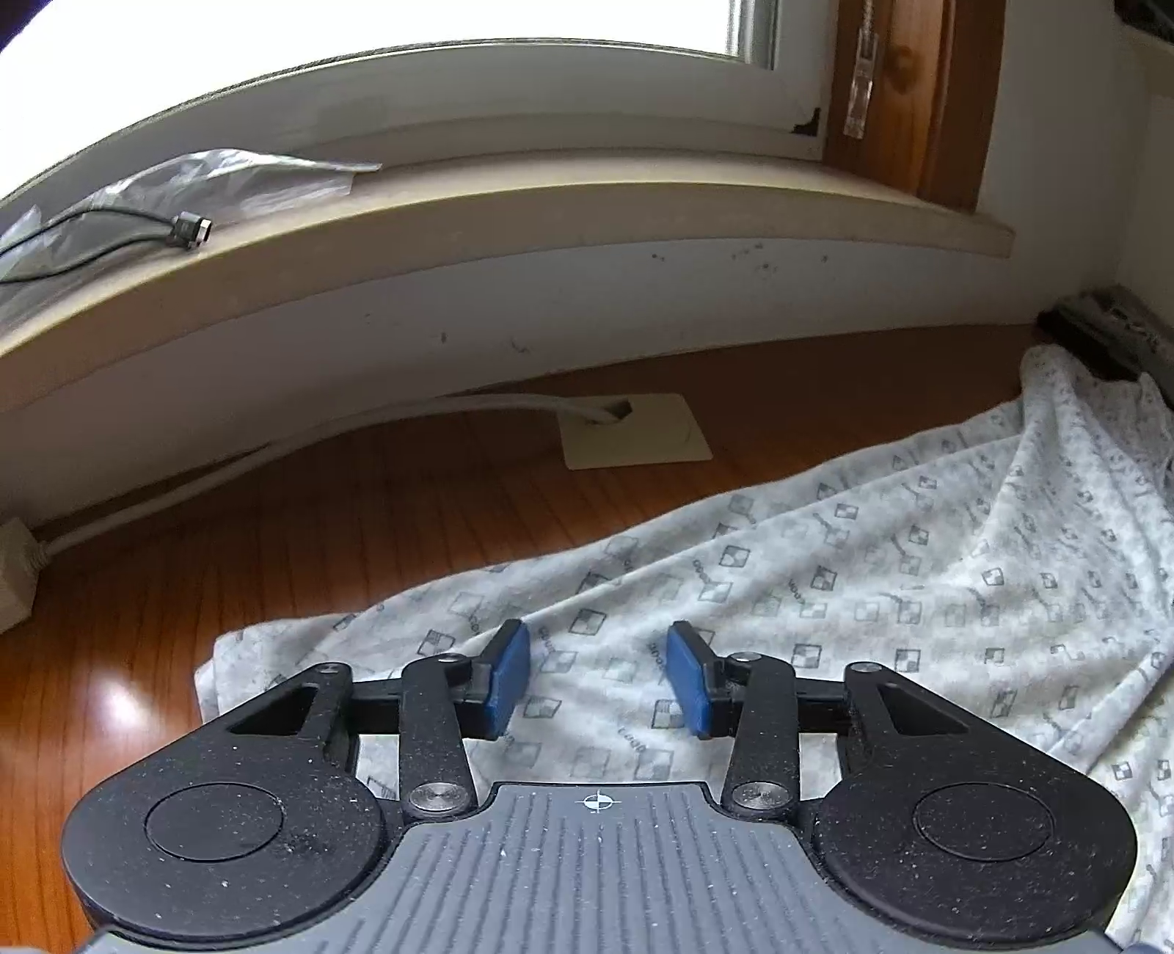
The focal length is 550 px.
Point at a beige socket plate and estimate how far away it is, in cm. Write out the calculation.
Pixel: (662, 432)
Endpoints: (560, 435), (697, 424)
Size in pixels = sqrt((697 - 560)^2 + (435 - 424)^2) = 137 px
True size: about 6.8 cm
Depth = focal length * true size / size in pixels = 550 * 6.8 / 137 = 27.3 cm
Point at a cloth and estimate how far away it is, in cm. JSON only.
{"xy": [996, 558], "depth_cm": 19.3}
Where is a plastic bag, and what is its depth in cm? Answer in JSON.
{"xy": [226, 187], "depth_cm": 17.9}
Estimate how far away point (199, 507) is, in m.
0.22
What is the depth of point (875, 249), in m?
0.32
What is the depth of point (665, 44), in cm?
29.1
